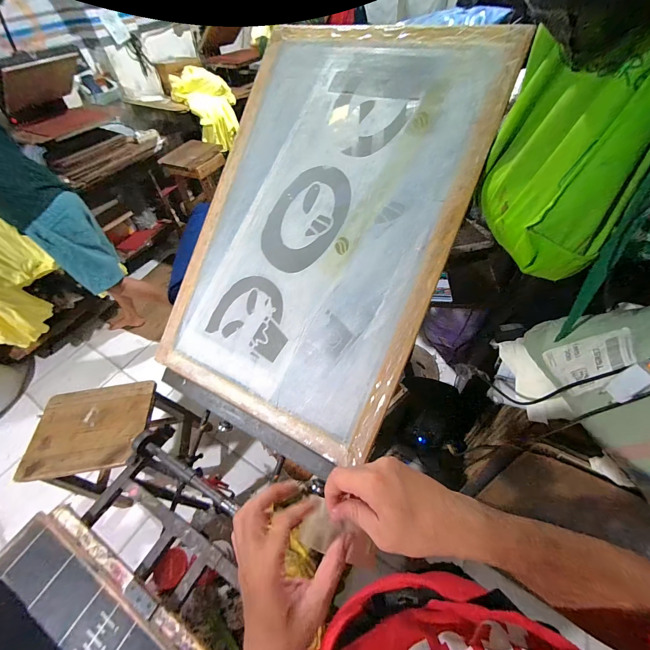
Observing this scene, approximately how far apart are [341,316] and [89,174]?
81.38 inches

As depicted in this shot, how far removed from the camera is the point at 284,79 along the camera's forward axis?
676 mm

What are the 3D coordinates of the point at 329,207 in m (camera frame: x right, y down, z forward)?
(0.009, -0.249, 0.625)

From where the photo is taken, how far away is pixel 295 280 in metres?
0.637

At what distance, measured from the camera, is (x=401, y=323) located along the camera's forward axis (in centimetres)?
55.2

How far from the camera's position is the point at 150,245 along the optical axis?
2.481 m

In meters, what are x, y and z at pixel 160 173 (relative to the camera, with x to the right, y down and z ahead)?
(-1.282, -1.175, 2.300)

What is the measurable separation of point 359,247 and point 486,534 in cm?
47.9

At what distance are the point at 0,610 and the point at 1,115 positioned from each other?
2576 mm

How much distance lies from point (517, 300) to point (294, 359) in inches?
27.80

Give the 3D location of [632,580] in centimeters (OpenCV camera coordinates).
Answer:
(26.4, 22.0, 25.5)

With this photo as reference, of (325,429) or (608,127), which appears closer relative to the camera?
(608,127)

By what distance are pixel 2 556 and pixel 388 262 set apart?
1.004m

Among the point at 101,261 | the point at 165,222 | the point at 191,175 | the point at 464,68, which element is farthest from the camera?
the point at 165,222

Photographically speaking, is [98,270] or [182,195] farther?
[182,195]

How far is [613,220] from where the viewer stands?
1.274ft

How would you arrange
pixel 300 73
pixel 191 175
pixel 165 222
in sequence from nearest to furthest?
pixel 300 73 → pixel 191 175 → pixel 165 222

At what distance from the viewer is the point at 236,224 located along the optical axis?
70.0cm

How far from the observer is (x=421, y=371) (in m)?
1.621

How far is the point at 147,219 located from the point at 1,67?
103.7cm

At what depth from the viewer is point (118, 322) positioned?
200.8cm

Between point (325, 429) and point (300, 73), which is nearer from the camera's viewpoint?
point (325, 429)

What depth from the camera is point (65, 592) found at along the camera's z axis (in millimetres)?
585
